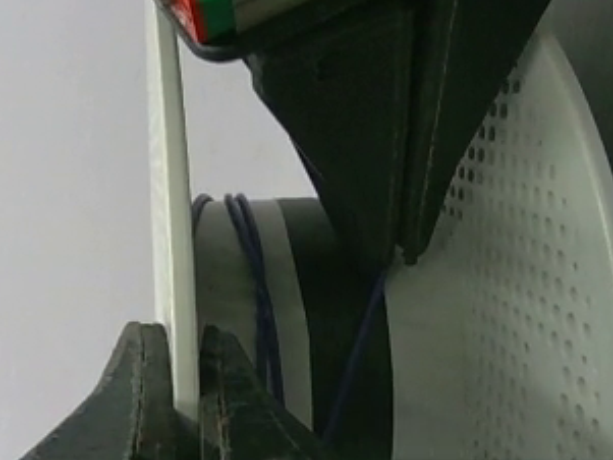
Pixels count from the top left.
**Checking: how far is point (84, 263) from my camera right now?**
roughly 0.395 m

**Could you check if point (220, 397) is closer to the camera than 0.055 m?**
no

**What is the depth value of point (212, 239)?**
roughly 0.173 m

**Determine whether point (528, 155) or point (184, 395) is closer to the camera.**
point (184, 395)

**How much farther into the scene does point (277, 294) lie than point (389, 135)?**
roughly 0.030 m

